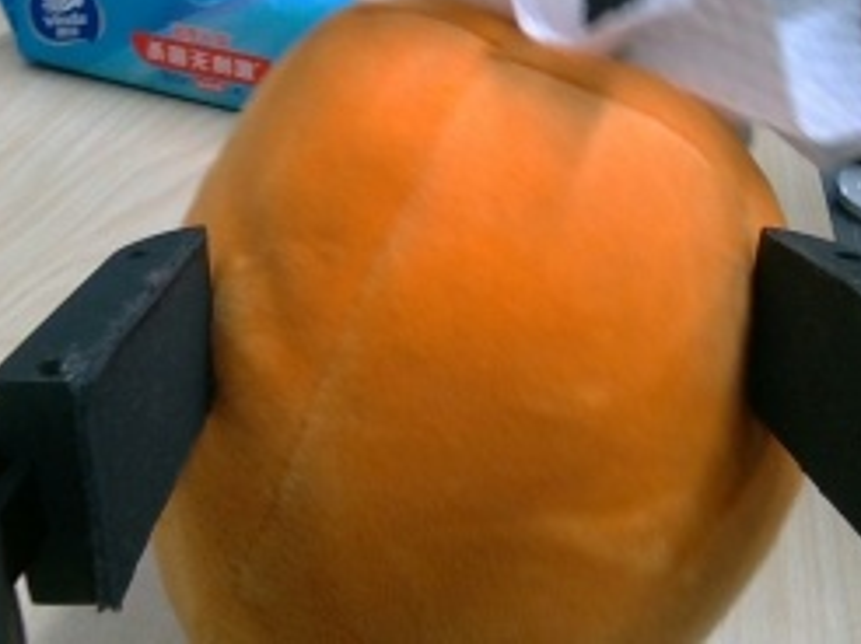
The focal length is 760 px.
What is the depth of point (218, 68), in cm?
31.3
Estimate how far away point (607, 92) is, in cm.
10.3
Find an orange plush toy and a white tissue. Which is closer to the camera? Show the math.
Orange plush toy: at (488, 470), depth ≈ 8.0 cm
White tissue: at (750, 33), depth ≈ 10.6 cm
Depths: 8.0 < 10.6
Closer: orange plush toy
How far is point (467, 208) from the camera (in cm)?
8.3
